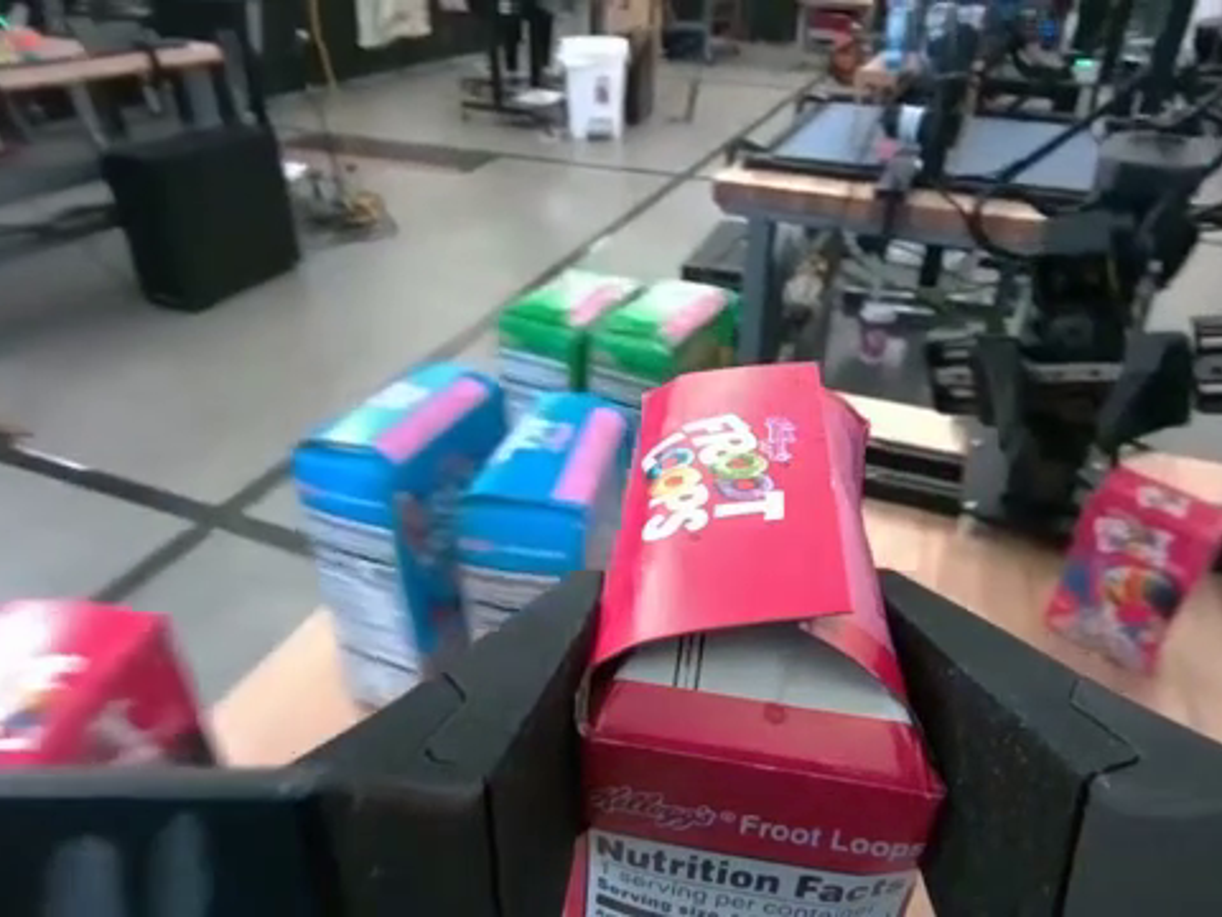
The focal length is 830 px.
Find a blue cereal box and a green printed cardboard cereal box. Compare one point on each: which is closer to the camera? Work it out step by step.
Blue cereal box: at (388, 462), depth ≈ 26.3 cm
Green printed cardboard cereal box: at (551, 317), depth ≈ 36.8 cm
Compare the depths: 26.3 < 36.8
Closer: blue cereal box
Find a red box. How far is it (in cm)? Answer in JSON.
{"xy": [59, 689], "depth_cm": 18.2}
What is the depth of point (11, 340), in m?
2.828
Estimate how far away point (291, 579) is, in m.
1.870
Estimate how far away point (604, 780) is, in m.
0.082
